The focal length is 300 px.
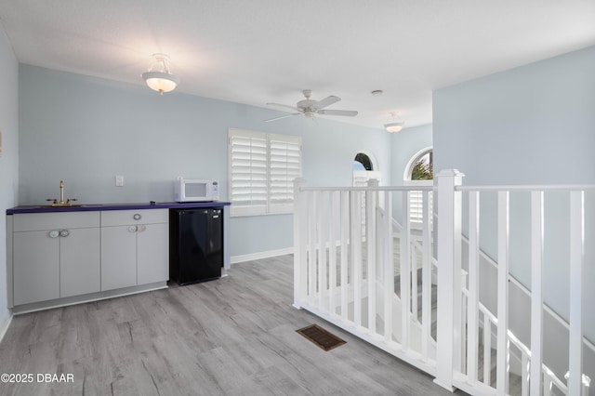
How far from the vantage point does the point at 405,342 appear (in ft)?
6.23

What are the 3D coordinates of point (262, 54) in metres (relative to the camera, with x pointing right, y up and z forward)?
(-0.34, 1.42, 3.01)

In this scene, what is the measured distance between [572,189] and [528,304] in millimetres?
2755

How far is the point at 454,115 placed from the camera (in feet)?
13.2

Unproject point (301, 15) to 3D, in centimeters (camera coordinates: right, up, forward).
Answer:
(3, 141, 235)

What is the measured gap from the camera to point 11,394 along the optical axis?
64.7 inches

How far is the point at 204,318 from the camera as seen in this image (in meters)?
2.63

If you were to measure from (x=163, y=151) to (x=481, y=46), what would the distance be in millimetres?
3754

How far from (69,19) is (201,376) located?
2772 mm

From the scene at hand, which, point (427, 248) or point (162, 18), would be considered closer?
point (427, 248)

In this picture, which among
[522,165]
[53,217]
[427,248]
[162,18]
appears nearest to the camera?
[427,248]

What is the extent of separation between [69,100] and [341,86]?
3.19 metres

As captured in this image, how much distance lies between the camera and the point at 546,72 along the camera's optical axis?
3.20 meters

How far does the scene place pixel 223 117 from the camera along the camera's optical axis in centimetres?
449

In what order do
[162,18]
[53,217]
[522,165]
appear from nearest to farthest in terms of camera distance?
1. [162,18]
2. [53,217]
3. [522,165]

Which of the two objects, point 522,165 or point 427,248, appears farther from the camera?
point 522,165

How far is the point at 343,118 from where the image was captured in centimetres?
578

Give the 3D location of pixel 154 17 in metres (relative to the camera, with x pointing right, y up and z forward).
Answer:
(-1.10, 1.39, 2.34)

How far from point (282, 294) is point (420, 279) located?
1.96m

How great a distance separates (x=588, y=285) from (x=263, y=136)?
425 cm

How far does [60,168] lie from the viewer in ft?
10.9

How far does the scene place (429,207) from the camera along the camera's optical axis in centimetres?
175

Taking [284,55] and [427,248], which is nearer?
[427,248]
